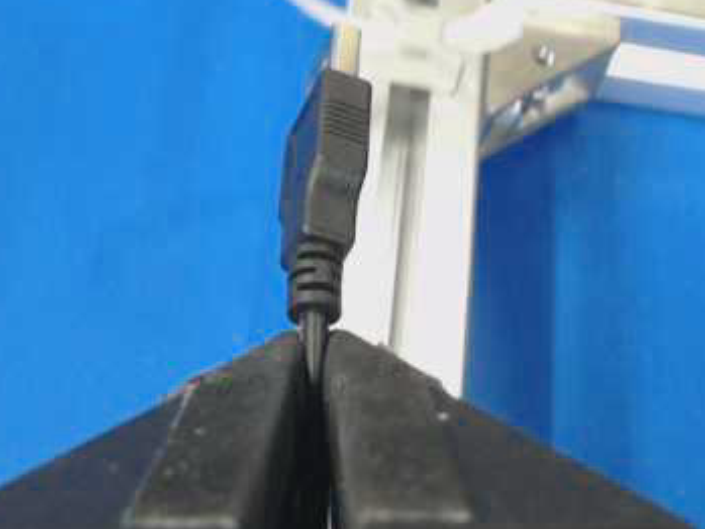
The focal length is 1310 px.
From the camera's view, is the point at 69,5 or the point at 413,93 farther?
the point at 69,5

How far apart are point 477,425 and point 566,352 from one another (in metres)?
0.149

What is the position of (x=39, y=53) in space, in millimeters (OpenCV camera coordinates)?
(-69, -47, 290)

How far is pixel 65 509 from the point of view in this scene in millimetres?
97

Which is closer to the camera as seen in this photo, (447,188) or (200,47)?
(447,188)

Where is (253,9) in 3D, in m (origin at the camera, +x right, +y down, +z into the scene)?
(-0.023, -0.059, 0.306)

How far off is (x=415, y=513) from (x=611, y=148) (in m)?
0.210

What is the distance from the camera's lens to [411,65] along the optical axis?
259mm

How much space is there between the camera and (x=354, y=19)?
10.33 inches

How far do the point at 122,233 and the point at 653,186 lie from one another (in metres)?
0.116

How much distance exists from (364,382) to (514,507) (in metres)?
0.036

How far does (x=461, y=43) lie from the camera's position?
261mm

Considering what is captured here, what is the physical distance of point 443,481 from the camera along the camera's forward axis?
4.03 inches

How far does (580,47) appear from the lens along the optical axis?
0.278m

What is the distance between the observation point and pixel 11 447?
23.8 cm

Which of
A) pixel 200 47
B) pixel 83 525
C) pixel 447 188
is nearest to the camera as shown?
pixel 83 525

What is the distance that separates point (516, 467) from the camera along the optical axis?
0.106m

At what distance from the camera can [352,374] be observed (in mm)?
134

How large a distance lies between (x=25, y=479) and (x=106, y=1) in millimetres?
214

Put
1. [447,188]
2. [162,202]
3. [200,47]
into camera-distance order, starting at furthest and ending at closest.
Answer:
[200,47], [162,202], [447,188]

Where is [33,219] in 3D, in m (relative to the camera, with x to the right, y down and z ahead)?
(-0.065, -0.009, 0.266)

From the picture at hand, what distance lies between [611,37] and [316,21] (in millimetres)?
68

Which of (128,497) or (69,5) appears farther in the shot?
(69,5)
